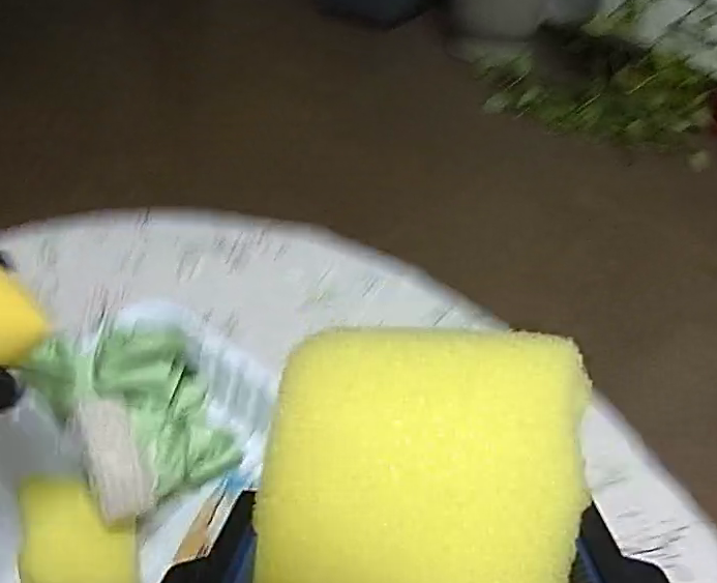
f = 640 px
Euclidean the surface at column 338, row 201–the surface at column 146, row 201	38.9 centimetres
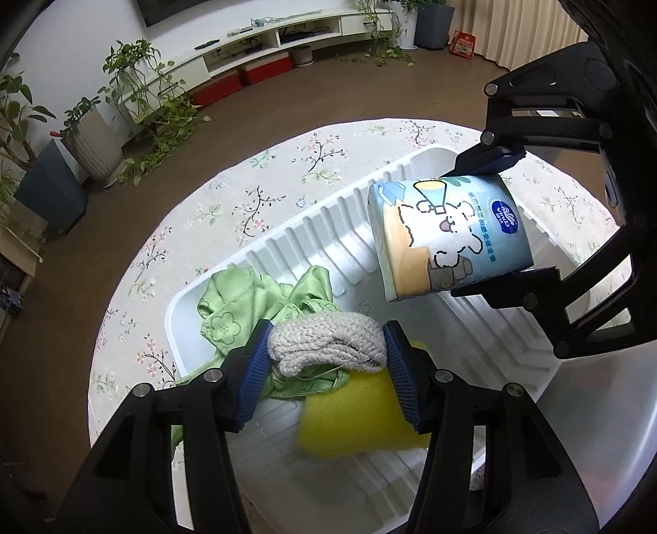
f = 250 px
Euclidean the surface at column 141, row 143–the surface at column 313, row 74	120.4 centimetres
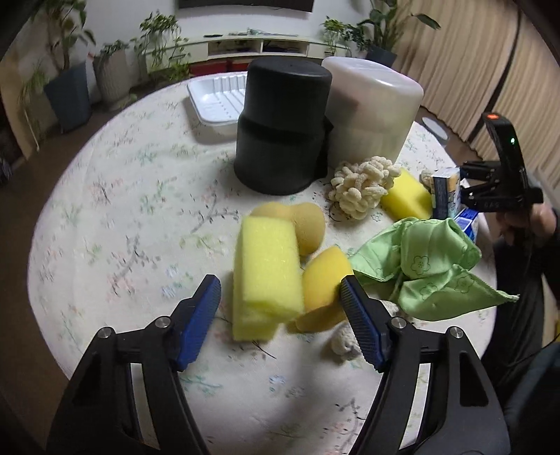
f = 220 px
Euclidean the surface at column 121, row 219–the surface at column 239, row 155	12.9 centimetres
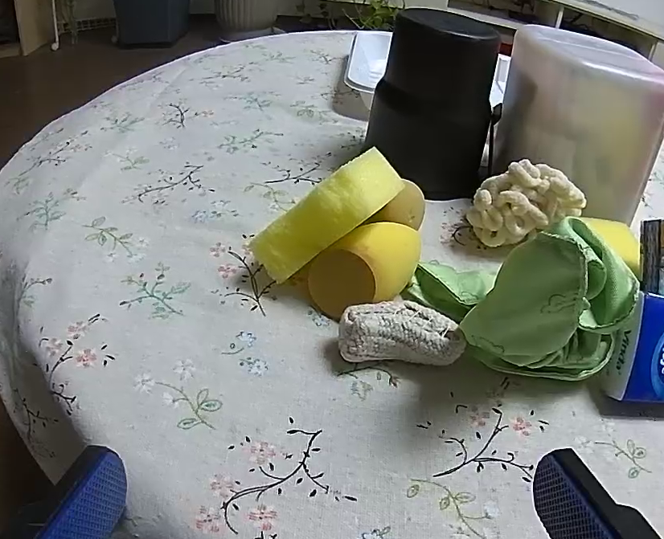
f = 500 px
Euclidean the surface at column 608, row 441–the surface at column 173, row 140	34.5 centimetres
